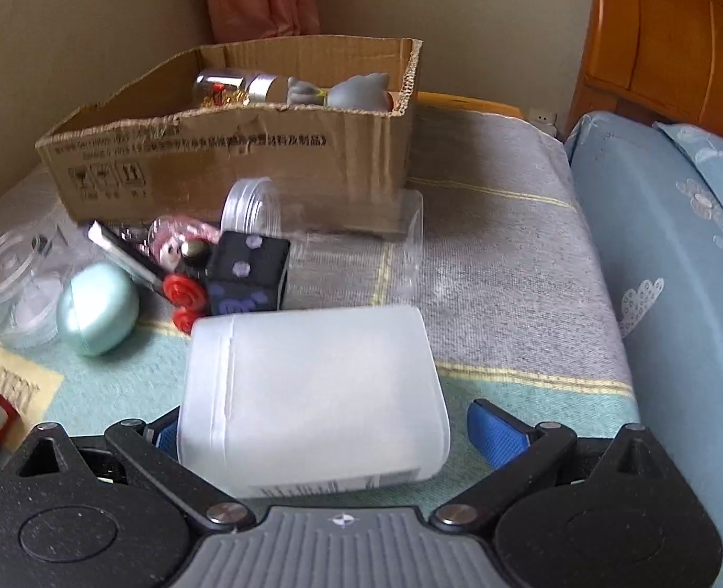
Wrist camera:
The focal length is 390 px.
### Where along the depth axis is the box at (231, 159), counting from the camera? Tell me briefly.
Maybe 19.2 centimetres.

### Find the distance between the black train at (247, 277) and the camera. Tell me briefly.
Depth: 14.0 centimetres.

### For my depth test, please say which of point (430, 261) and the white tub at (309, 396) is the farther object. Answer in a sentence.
Point (430, 261) lies farther out.

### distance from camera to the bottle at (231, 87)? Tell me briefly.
29.0 centimetres or so.

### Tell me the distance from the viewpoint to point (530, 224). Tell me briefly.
24.1 centimetres, roughly.

